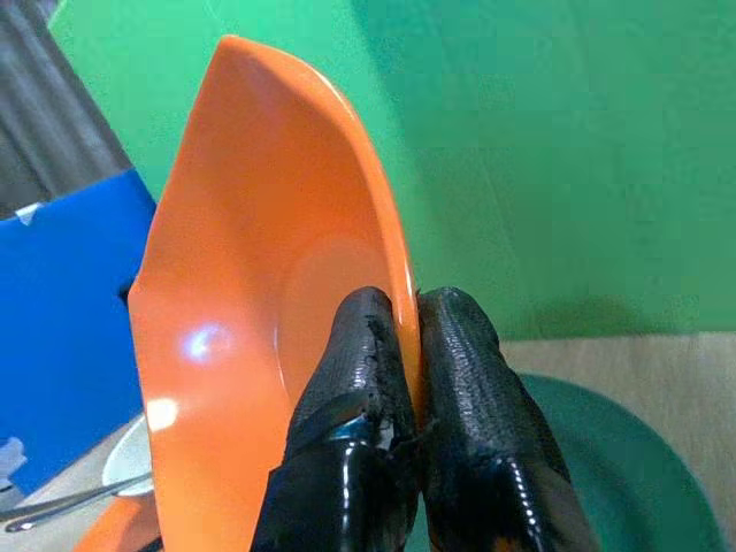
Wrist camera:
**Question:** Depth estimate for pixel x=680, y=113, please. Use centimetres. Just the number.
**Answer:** 25.3

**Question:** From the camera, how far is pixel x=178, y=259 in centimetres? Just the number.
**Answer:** 21.1

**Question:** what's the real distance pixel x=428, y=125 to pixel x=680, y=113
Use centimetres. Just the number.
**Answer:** 15.6

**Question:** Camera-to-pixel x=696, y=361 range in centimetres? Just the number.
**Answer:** 30.1

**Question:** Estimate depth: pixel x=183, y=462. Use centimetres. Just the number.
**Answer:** 20.3

